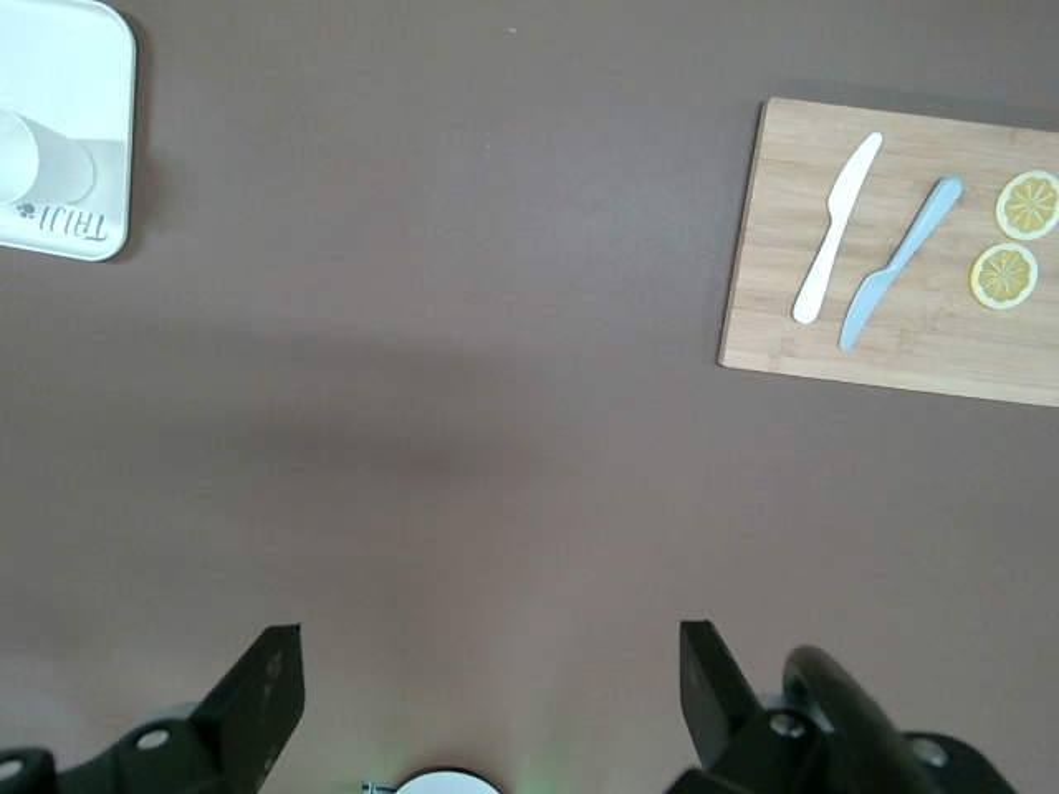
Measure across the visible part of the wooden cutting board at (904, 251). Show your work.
True span: about 24.1 cm
Edges: (888, 385), (922, 116)
Apparent span = sqrt((922 - 888)^2 + (385 - 116)^2) = 271 px
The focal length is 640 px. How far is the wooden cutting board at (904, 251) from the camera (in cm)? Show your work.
Depth = focal length * true span / apparent span = 640 * 24.1 / 271 = 56.9 cm
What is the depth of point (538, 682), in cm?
67.9
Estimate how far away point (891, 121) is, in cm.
55.9
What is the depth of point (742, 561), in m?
0.649
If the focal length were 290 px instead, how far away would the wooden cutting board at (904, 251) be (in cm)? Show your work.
Depth = focal length * true span / apparent span = 290 * 24.1 / 271 = 25.8 cm
